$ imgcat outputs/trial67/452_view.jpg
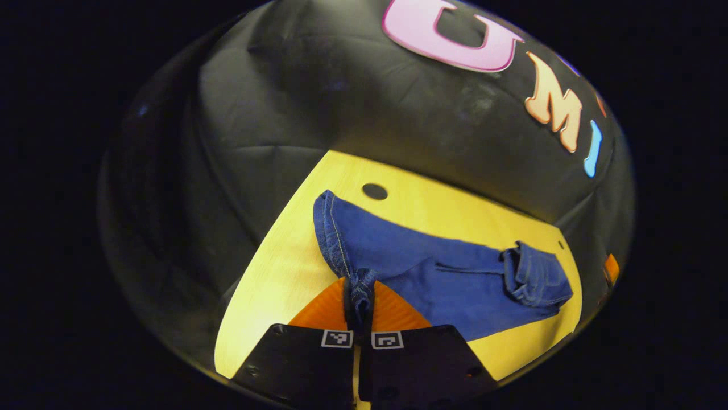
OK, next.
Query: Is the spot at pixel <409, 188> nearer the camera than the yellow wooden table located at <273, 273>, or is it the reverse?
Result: The yellow wooden table located at <273, 273> is nearer the lens.
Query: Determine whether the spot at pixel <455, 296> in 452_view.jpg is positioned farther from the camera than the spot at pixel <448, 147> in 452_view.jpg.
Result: no
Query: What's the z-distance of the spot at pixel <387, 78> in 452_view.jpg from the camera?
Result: The camera is 28.0 cm from the spot at pixel <387, 78> in 452_view.jpg.
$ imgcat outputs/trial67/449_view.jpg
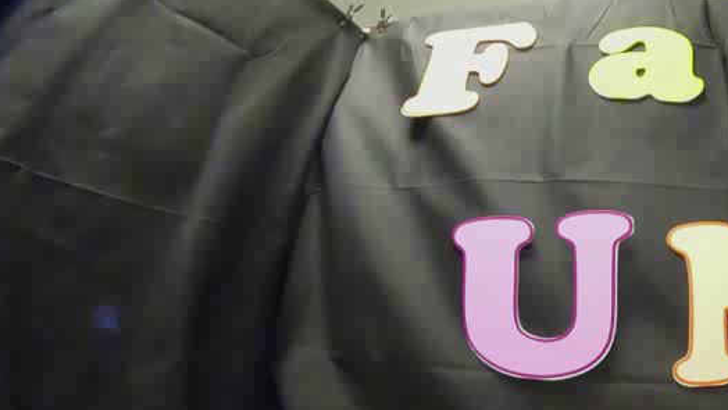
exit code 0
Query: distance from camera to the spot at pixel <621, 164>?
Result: Around 67.4 cm.
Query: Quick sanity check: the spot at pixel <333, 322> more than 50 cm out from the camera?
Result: yes
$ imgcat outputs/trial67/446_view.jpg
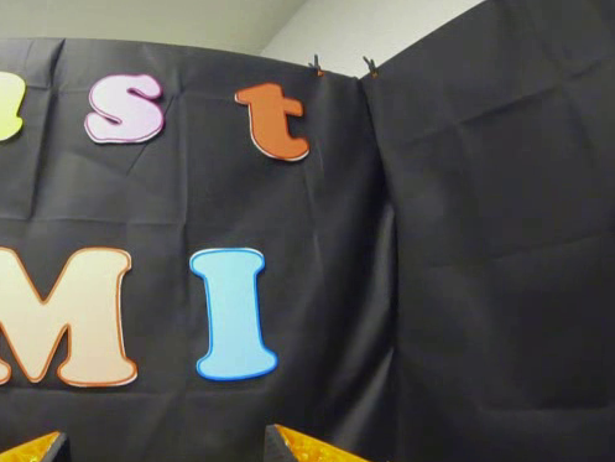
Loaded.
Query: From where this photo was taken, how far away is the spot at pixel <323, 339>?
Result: Approximately 80.7 cm.
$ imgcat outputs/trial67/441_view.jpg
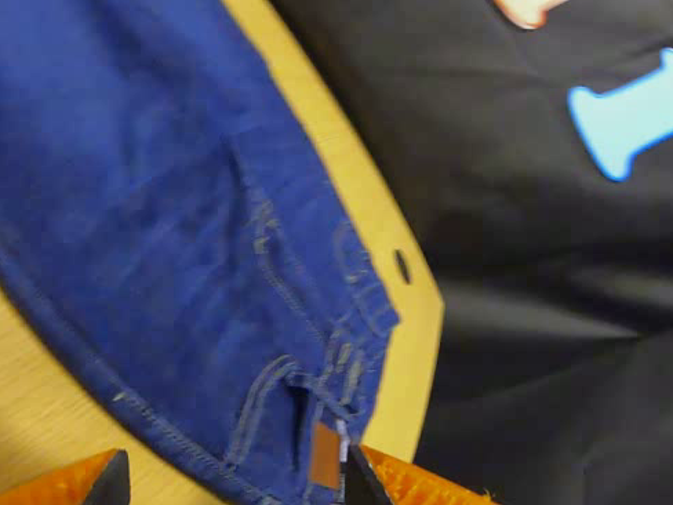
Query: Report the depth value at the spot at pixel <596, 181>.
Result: 59.2 cm.
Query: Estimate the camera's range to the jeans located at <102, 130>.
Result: It's 19.4 cm away.
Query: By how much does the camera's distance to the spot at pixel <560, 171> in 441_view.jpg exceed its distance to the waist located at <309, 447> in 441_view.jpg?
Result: Just about 36.5 cm.
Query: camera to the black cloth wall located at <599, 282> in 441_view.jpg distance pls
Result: Roughly 68.8 cm.
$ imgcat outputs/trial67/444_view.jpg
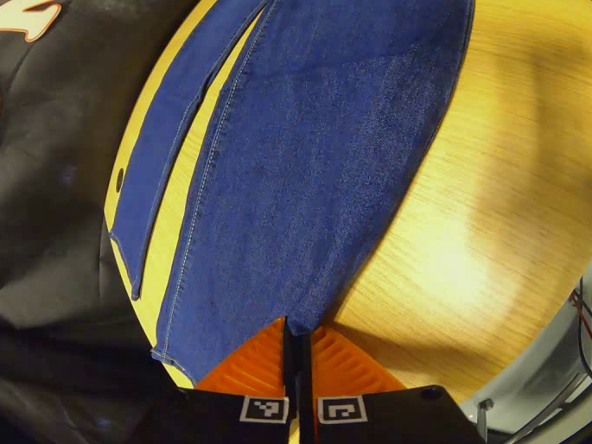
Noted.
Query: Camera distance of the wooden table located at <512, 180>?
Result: I'd estimate 8.4 cm.
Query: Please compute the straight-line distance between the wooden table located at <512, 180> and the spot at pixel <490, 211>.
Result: My estimate is 1.8 cm.
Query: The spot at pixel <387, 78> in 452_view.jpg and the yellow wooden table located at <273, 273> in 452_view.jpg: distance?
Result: They're about 43.3 cm apart.
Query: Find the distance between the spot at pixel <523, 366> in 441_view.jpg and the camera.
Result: 78.1 cm, roughly.
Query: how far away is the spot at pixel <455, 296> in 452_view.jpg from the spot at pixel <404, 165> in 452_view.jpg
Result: About 36.8 cm apart.
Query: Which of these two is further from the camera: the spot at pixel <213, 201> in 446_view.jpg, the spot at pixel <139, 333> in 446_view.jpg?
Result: The spot at pixel <213, 201> in 446_view.jpg lies farther out.
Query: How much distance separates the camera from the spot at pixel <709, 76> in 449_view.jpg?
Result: Roughly 66.8 cm from the viewpoint.
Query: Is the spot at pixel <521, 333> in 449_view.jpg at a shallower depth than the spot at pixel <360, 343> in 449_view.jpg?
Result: yes
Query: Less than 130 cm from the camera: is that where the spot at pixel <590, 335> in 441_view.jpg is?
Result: yes
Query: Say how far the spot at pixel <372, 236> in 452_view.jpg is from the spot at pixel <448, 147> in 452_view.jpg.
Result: It comes to 30.9 cm.
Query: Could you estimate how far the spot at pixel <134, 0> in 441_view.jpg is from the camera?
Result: The depth is 24.8 cm.
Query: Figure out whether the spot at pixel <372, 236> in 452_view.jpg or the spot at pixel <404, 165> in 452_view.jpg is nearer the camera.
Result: The spot at pixel <372, 236> in 452_view.jpg, it seems.
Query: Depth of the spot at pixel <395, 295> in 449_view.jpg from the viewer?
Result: About 81.3 cm from the camera.
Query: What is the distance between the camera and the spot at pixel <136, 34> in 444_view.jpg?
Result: The spot at pixel <136, 34> in 444_view.jpg sits about 40.6 cm away.
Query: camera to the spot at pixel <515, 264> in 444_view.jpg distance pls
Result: Estimated at 8.2 cm.
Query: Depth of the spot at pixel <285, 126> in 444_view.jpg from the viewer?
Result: Around 16.9 cm.
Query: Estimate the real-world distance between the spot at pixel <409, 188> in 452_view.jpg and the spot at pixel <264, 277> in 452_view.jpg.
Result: 36.5 cm or so.
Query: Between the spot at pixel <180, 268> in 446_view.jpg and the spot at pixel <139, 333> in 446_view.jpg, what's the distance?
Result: Best guess: 16.0 cm.
